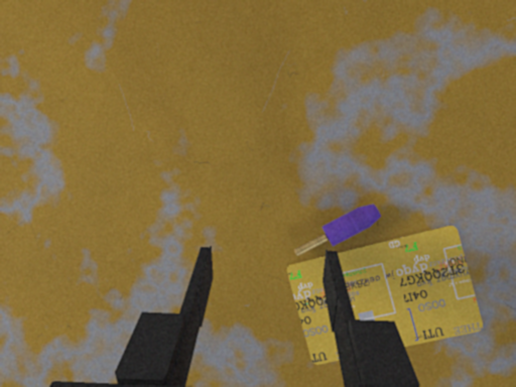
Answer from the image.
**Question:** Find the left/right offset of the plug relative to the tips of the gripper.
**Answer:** 36 mm to the right

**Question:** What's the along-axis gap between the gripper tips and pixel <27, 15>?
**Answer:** Approx. 84 mm

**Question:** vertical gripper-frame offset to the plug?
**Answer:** 8 mm up

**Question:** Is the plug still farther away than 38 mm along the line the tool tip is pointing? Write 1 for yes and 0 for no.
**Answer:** 0

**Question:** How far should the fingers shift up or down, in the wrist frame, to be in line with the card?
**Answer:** 24 mm down

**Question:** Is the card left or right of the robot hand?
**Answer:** Right

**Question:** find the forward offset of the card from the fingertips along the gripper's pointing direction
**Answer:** Approx. 13 mm

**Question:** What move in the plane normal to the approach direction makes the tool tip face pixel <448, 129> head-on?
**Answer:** 86 mm to the right; 50 mm up

